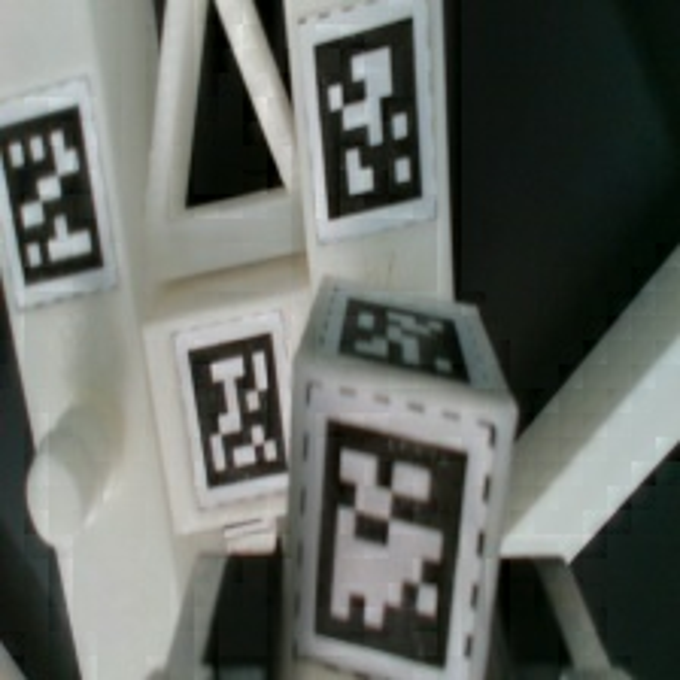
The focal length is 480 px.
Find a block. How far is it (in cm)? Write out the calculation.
Pixel: (368, 89)
Edges: (305, 151), (444, 145)
Span in pixels = √((444 - 305)² + (151 - 145)²) = 139 px
Physical span ≈ 2.9 cm
Distance from the camera = focal length · physical span / span in pixels = 480 · 2.9 / 139 = 10.0 cm
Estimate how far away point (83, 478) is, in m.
0.10
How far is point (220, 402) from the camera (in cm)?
11.5
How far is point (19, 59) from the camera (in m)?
0.10
